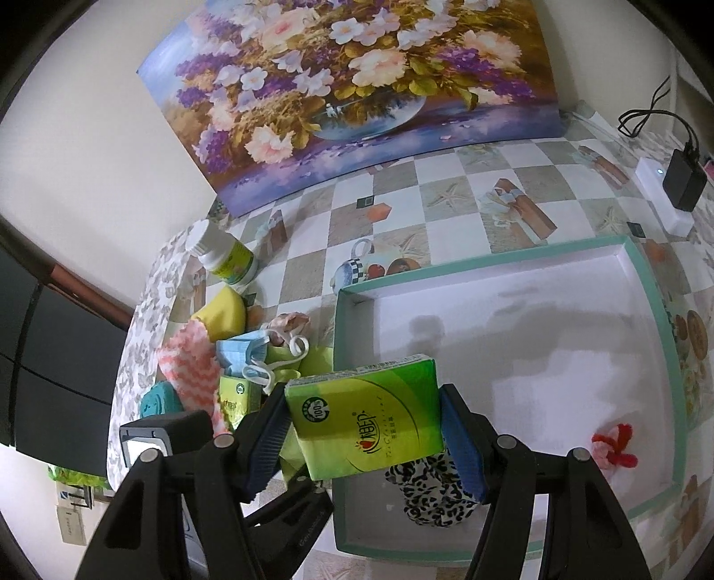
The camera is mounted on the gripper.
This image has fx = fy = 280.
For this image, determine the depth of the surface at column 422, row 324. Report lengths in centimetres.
24.0 centimetres
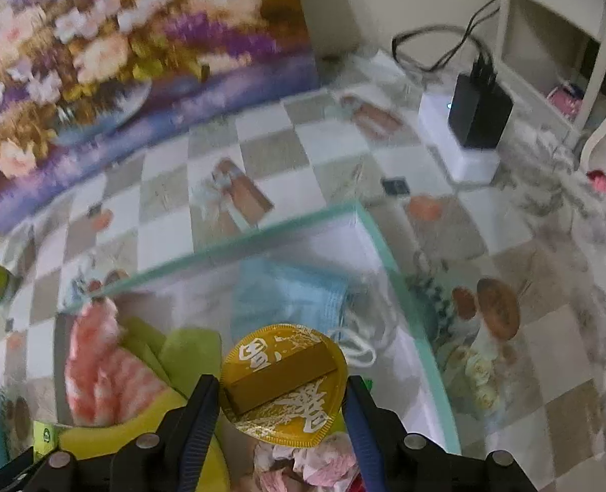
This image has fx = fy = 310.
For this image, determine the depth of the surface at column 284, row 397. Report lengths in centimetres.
10.5 centimetres
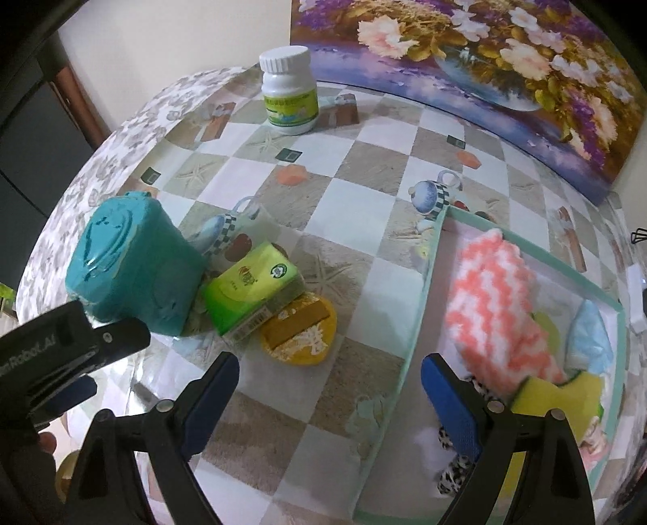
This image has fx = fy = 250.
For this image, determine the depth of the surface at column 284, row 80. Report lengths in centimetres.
17.8 centimetres
